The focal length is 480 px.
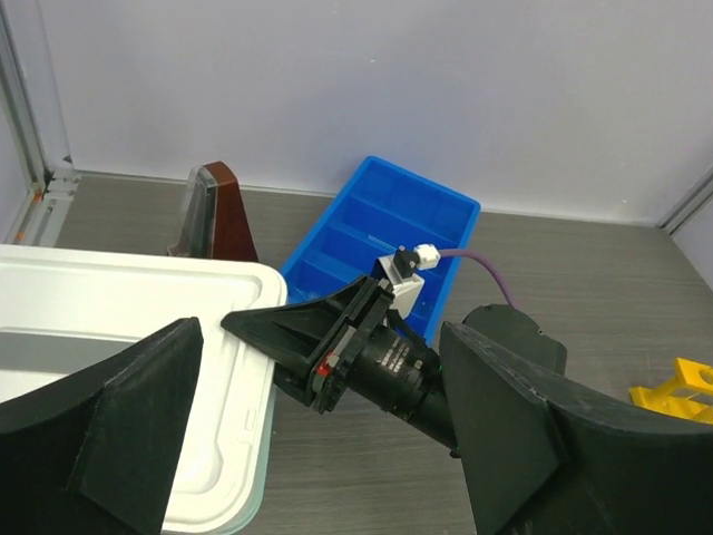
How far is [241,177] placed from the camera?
80.8 centimetres

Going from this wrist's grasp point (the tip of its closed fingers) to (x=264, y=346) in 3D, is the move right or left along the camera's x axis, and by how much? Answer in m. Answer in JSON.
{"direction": "left", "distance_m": 0.056}

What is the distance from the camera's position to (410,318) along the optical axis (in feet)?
2.042

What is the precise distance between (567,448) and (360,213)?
2.284ft

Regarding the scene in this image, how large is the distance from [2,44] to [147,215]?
27.6 cm

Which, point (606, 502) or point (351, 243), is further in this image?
point (351, 243)

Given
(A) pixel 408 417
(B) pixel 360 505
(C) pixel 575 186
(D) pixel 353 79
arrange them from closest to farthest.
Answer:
(A) pixel 408 417, (B) pixel 360 505, (D) pixel 353 79, (C) pixel 575 186

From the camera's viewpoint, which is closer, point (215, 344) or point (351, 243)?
point (215, 344)

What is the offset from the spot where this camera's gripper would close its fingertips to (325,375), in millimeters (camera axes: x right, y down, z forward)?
(-10, 57, 191)

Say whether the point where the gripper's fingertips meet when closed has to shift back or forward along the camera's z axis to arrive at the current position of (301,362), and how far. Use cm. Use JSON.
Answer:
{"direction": "forward", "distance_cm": 19.3}

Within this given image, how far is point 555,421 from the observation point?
78 mm

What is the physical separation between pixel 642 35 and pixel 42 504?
0.888 metres

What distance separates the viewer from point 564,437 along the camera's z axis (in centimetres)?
7.5

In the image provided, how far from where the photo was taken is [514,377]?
0.097 m

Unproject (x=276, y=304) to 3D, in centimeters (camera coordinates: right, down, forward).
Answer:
(-6.6, 3.1, 39.1)

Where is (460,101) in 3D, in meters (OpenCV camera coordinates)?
(0.161, -0.258, 0.763)

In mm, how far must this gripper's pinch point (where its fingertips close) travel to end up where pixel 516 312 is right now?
206

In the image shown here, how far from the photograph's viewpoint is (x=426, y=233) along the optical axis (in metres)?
0.741

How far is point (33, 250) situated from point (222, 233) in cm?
18.4

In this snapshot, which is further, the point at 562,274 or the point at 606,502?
the point at 562,274

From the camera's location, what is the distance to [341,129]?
76.9 centimetres

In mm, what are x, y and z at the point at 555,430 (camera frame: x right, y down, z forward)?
(31, 26, 78)

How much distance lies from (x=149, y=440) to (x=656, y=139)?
3.276 ft

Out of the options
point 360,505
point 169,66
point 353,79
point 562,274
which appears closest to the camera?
point 360,505

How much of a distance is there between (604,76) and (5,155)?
88.7 centimetres

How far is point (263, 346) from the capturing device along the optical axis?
1.159 feet

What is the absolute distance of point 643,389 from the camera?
27.38 inches
